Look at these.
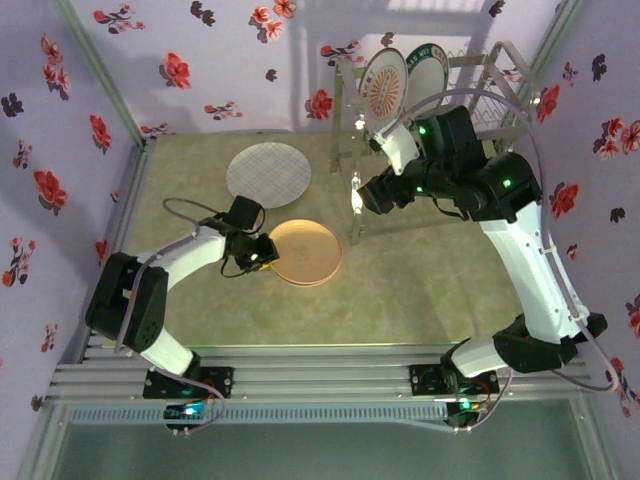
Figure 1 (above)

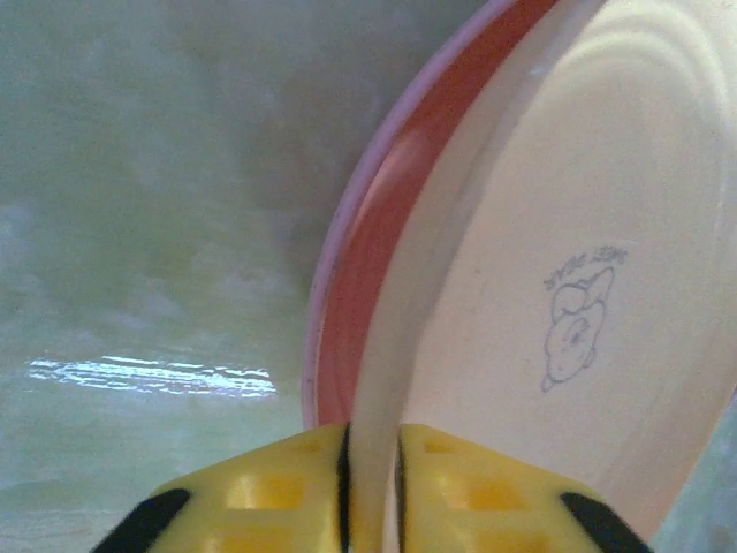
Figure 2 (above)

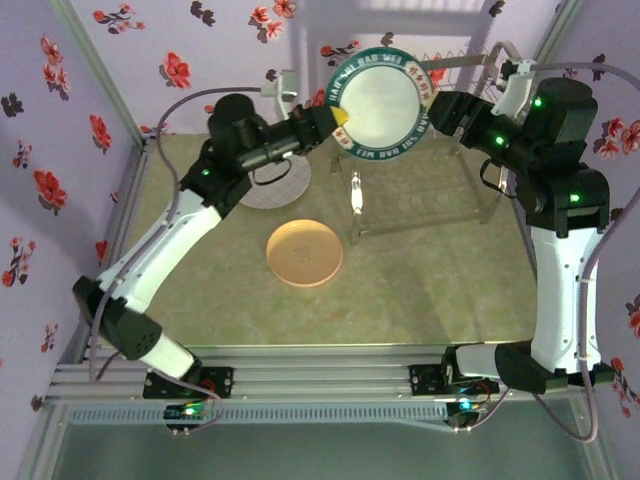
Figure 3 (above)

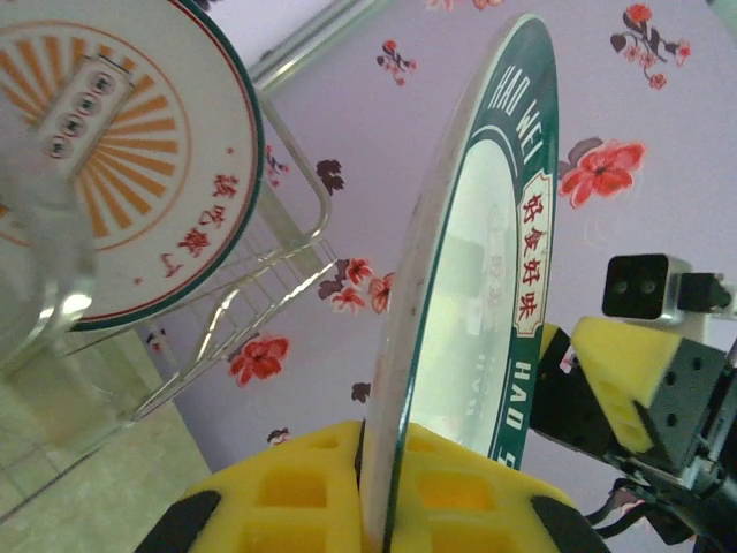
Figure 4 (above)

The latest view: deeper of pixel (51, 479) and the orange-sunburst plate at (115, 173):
pixel (51, 479)
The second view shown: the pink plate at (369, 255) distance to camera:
12.1 cm
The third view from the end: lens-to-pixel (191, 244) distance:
10.4 cm
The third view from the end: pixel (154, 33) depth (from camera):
8.7 cm
